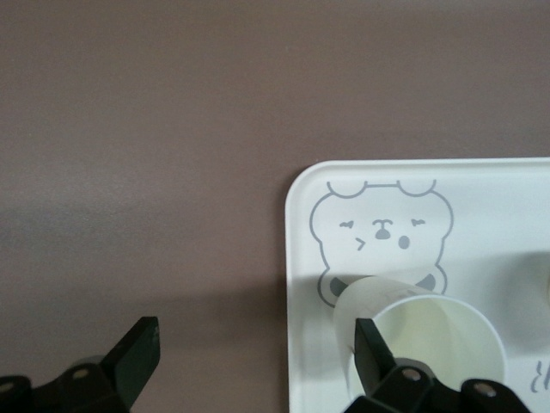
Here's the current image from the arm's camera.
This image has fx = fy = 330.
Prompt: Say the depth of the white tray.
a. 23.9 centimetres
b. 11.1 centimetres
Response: a. 23.9 centimetres

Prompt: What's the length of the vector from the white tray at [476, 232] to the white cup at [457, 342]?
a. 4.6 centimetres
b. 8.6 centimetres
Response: b. 8.6 centimetres

